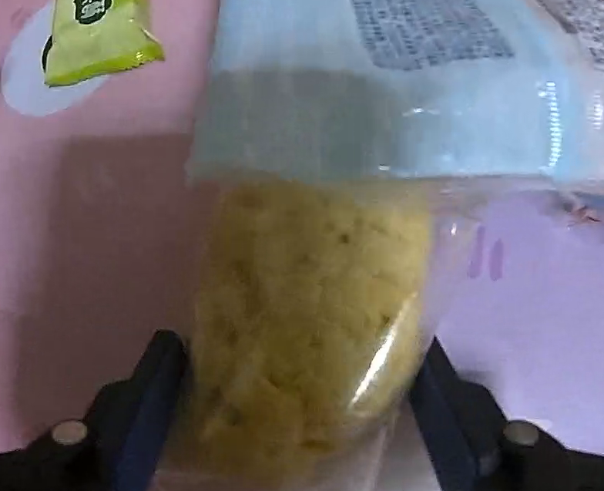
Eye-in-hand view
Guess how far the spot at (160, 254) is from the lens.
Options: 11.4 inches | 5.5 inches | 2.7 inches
5.5 inches
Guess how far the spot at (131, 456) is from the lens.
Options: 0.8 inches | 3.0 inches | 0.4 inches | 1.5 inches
3.0 inches
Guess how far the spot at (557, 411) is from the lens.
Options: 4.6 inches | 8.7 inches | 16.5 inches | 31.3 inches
4.6 inches
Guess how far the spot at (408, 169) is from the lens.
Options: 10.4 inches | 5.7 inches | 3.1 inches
3.1 inches
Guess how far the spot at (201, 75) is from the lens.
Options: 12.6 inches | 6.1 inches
6.1 inches
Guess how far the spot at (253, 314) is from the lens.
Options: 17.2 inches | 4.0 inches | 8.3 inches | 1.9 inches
4.0 inches
